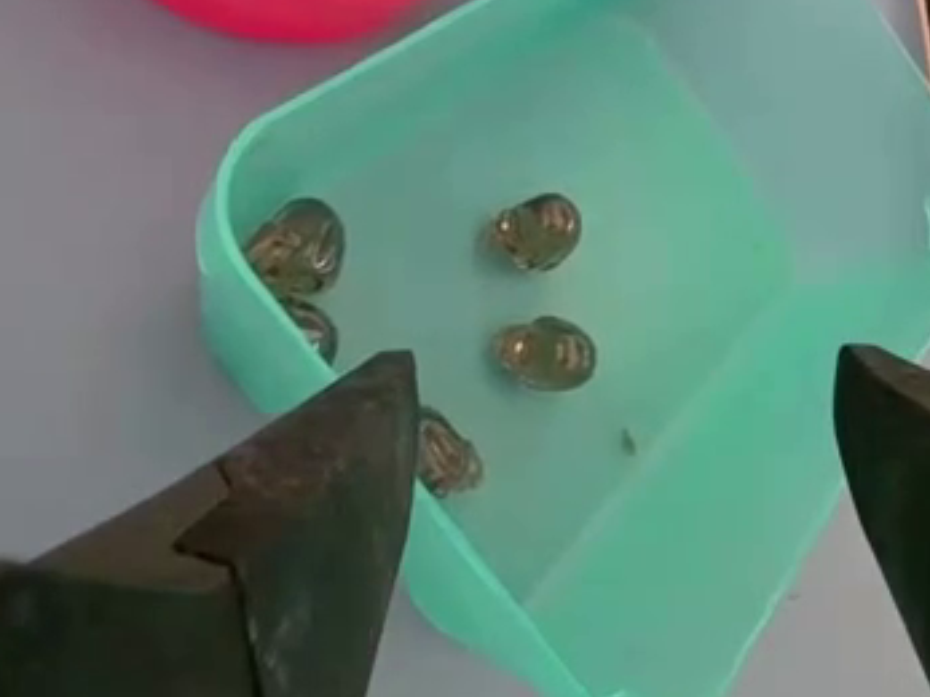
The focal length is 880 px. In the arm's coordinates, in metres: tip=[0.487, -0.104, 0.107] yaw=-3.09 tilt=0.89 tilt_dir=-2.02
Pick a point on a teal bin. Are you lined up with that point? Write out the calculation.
Teal bin: pixel (679, 81)
Going straight down, the gripper lands at: (341, 490)
Gap right in the picture ≈ 0.098 m
Gap up in the picture ≈ 0.135 m
Picture right, in the arm's axes = (cos(yaw), sin(yaw)) = (cos(-3.09), sin(-3.09)) = (-0.999, -0.052)
Picture up, in the arm's axes = (-sin(yaw), cos(yaw)) = (0.052, -0.999)
Move = gap right · picture right + gap up · picture up = 0.098 · (-0.999, -0.052) + 0.135 · (0.052, -0.999) = (-0.091, -0.140) m
Target = tip + move = (0.487, -0.104) + (-0.091, -0.140) = (0.396, -0.244) m
Distance to move = √((-0.091)² + (-0.140)²) = 0.167 m
Lined up (within 0.02 m)? 0.167 ≥ 0.02, so no
